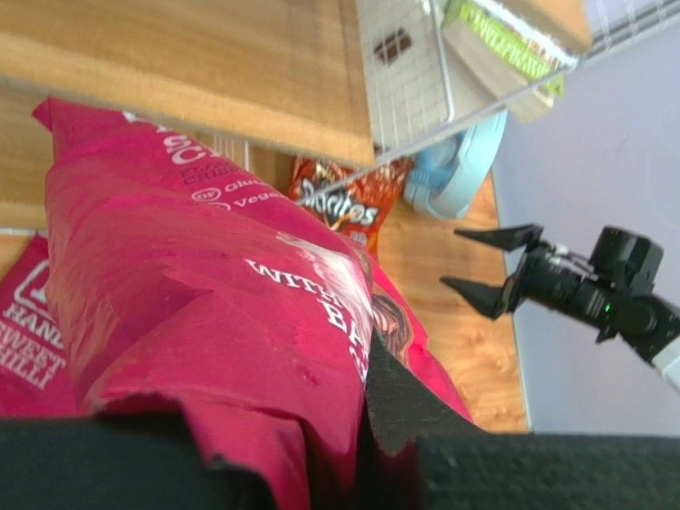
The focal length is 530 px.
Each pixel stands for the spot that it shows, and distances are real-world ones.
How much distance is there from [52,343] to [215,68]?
0.818 ft

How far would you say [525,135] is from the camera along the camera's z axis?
100.0 centimetres

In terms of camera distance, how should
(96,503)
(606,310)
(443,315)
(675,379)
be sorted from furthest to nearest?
(443,315)
(606,310)
(675,379)
(96,503)

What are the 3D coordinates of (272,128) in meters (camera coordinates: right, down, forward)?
(-0.042, -0.078, 0.329)

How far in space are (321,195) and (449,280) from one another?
205 millimetres

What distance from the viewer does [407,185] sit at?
739mm

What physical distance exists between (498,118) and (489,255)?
1.028 ft

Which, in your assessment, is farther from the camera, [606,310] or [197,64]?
[606,310]

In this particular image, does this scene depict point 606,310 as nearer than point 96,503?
No

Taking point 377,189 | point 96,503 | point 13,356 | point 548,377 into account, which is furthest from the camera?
point 548,377

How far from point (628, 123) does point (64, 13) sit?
868mm

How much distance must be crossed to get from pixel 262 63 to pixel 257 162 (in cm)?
29.2

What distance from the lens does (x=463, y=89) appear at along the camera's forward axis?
1.755 ft

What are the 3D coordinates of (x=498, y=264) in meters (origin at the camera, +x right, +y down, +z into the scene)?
(0.277, 0.016, 0.924)

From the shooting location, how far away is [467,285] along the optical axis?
2.246ft

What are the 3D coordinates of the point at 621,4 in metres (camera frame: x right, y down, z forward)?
(0.453, -0.404, 0.841)

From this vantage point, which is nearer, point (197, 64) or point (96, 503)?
point (96, 503)

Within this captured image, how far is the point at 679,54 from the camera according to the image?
0.822 metres

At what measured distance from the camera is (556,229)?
3.076 ft

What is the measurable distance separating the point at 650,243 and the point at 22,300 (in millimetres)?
624

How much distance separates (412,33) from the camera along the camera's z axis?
491 millimetres

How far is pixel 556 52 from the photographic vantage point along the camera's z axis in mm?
259

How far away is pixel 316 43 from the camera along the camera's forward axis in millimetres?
375
